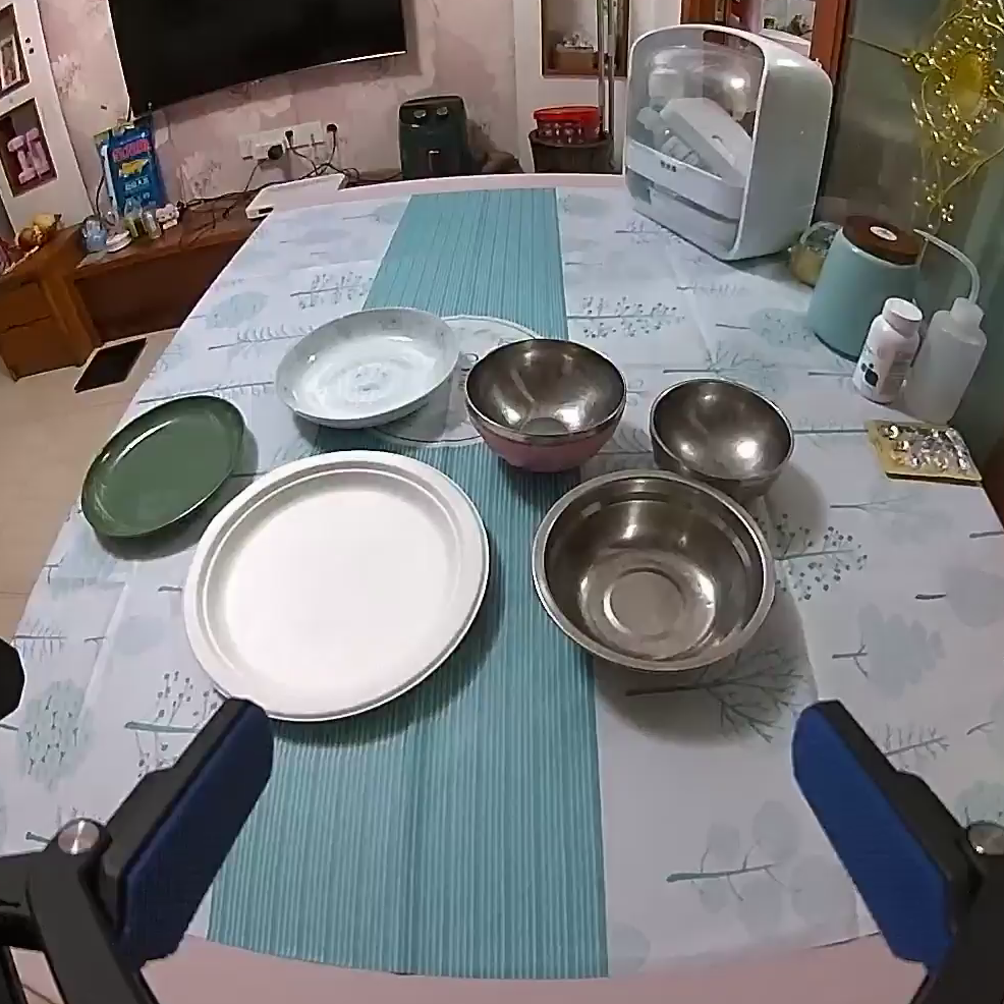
If paint floods the photo upward from the bottom, does the teal runner at pixel [426, 835] stay clear of it longer than the teal canister at pixel [873, 261]?
[1] no
[2] yes
1
Taking x as the pixel column, increasing rightward, which object would argmax over x return: the teal canister at pixel [873, 261] or the teal runner at pixel [426, 835]?
[1] the teal runner
[2] the teal canister
2
Someone says the teal runner at pixel [426, 835] is farther from the camera than the teal canister at pixel [873, 261]. Are they right?
[1] no
[2] yes
1
